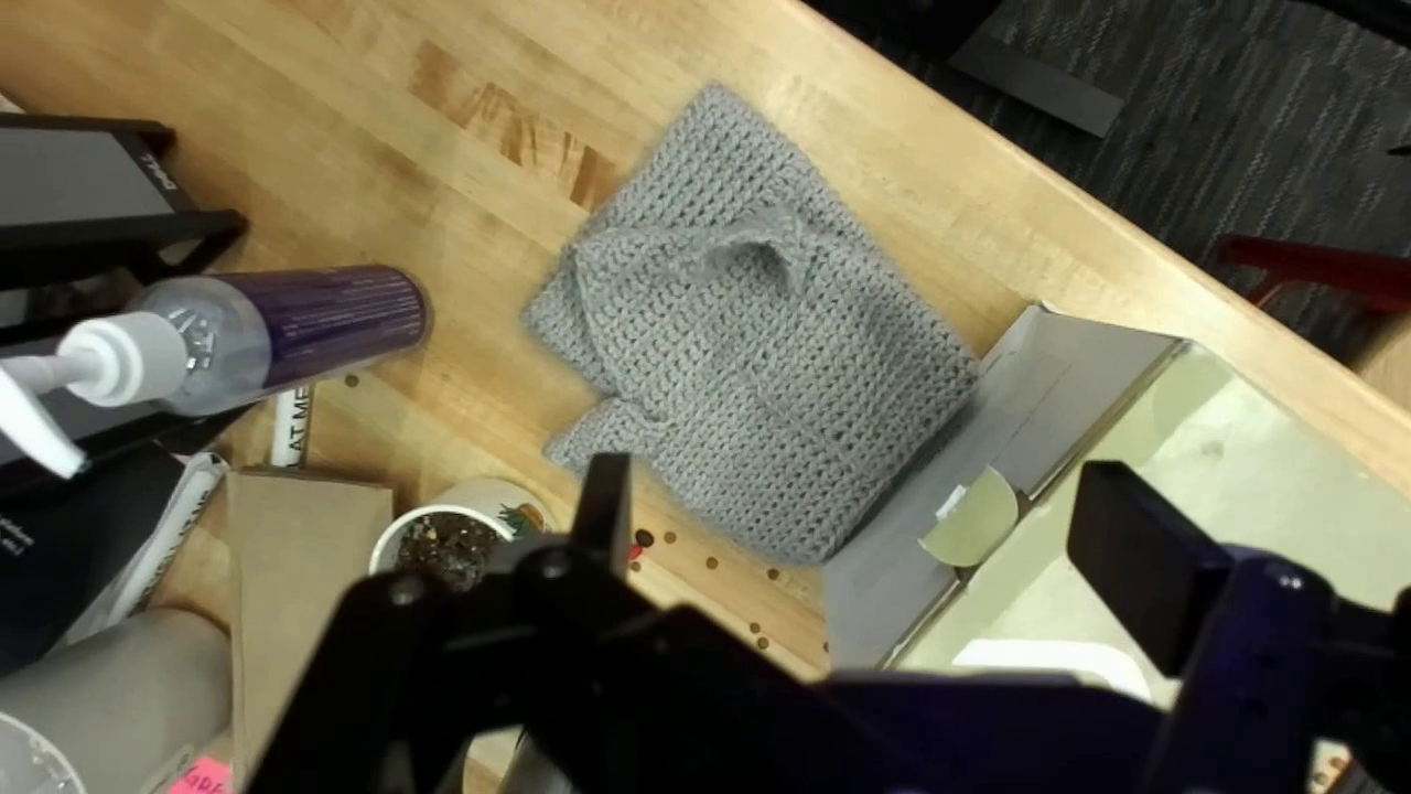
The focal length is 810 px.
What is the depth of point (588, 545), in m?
0.121
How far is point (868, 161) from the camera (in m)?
0.369
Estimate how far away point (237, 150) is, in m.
0.412
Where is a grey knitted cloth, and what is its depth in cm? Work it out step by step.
Pixel: (728, 304)
Endpoints: (648, 460), (854, 218)
Span in pixels = sqrt((854 - 648)^2 + (460 - 218)^2) = 318 px
Actual span: about 14.7 cm
Depth = focal length * actual span / span in pixels = 810 * 14.7 / 318 = 37.4 cm
